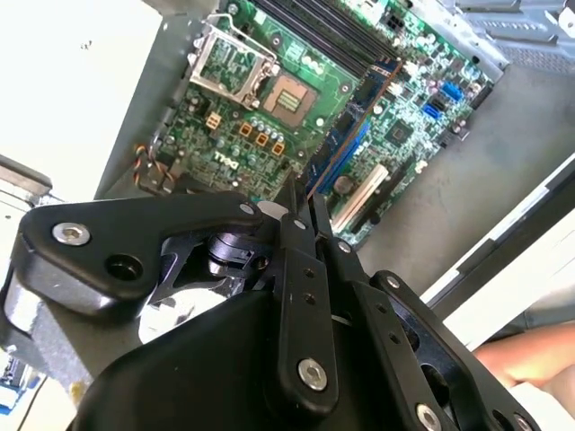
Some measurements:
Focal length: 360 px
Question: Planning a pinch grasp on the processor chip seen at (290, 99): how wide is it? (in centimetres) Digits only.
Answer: 4.0

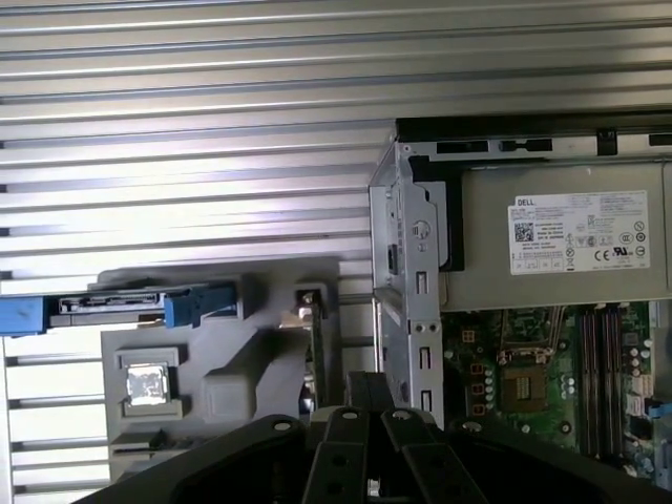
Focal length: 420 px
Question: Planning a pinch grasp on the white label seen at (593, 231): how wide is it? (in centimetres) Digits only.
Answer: 4.2

